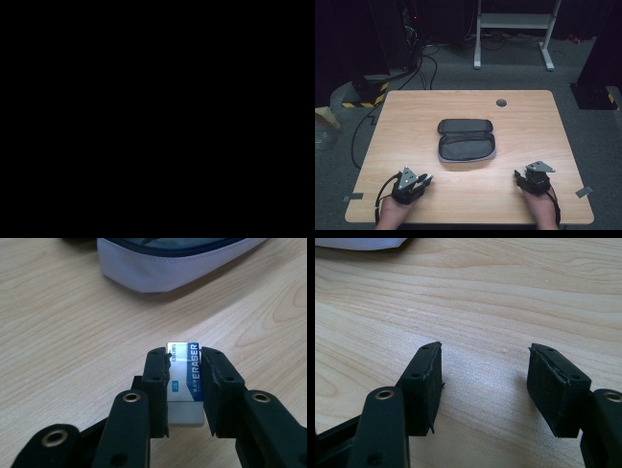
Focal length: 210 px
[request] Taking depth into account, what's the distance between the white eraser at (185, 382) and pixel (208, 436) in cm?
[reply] 4.2 cm.
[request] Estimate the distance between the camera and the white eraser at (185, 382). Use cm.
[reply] 10.1 cm.
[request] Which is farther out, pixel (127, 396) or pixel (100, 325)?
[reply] Pixel (100, 325).
